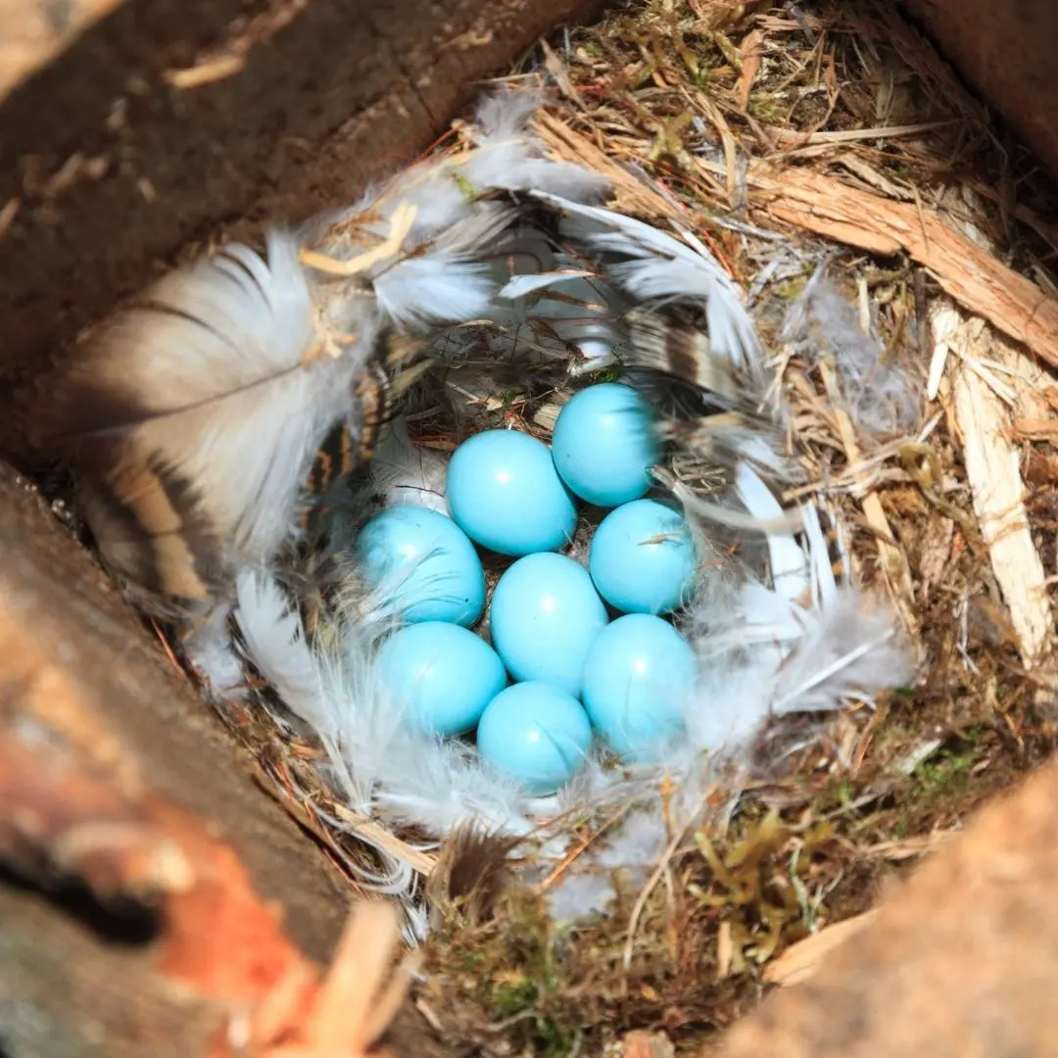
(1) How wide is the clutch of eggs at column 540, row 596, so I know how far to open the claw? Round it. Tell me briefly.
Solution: Looks like 5 cm.
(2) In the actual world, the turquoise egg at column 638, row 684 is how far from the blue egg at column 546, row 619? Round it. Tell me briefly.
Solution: About 2 cm.
